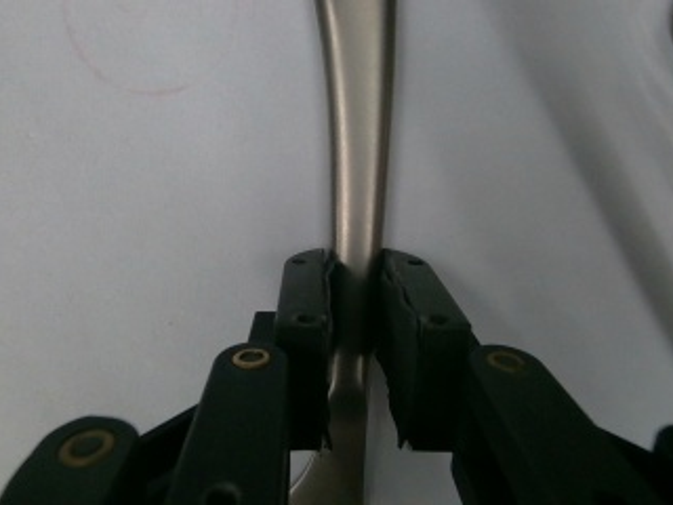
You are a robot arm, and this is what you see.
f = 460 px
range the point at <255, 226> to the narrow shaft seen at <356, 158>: 29 millimetres
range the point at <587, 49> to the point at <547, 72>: 10 millimetres
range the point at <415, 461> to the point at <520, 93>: 89 millimetres
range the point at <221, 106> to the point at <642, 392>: 120 millimetres
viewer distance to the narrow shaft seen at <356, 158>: 92 millimetres
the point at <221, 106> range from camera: 102 millimetres
